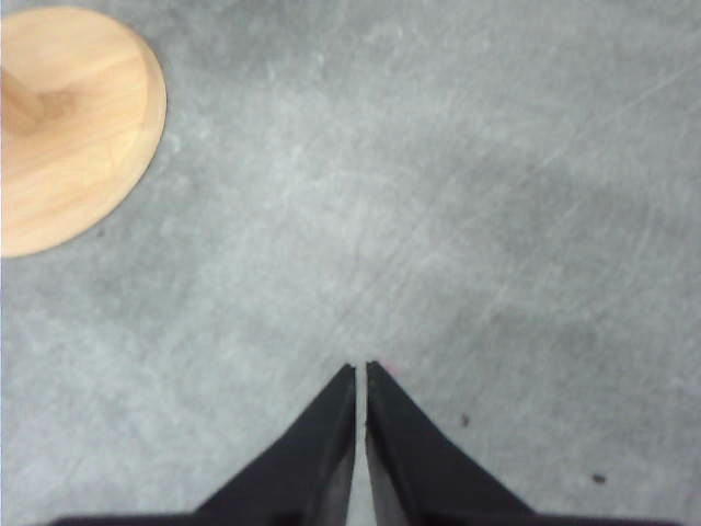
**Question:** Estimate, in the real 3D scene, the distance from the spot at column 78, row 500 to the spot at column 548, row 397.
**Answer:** I'd say 20.1 centimetres.

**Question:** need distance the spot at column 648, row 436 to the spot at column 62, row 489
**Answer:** Close to 24.1 centimetres.

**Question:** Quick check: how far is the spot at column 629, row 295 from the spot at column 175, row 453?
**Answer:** approx 20.3 centimetres

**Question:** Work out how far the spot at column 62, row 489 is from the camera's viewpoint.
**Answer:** Roughly 21.2 centimetres.

